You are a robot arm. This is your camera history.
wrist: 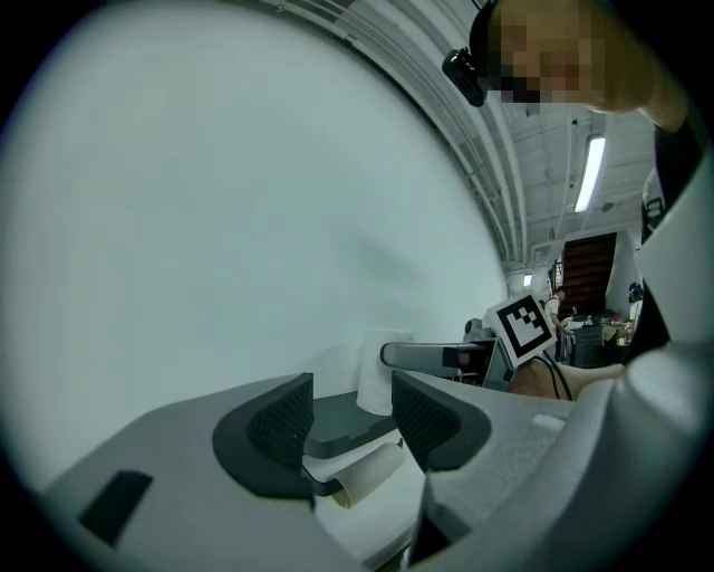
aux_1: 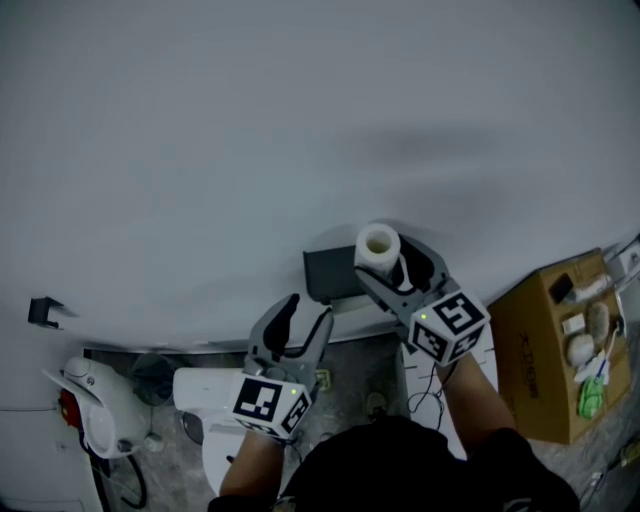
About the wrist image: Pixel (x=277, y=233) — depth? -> Approximately 196 millimeters.
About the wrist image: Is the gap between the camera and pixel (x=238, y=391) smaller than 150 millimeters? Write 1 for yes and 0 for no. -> 1
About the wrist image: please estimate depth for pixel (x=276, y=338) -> Approximately 178 millimeters.
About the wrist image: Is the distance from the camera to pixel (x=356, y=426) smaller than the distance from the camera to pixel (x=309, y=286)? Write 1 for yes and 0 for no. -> 1
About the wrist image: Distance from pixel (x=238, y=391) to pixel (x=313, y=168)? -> Approximately 307 millimeters.
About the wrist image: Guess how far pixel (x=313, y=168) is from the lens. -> Approximately 244 millimeters.
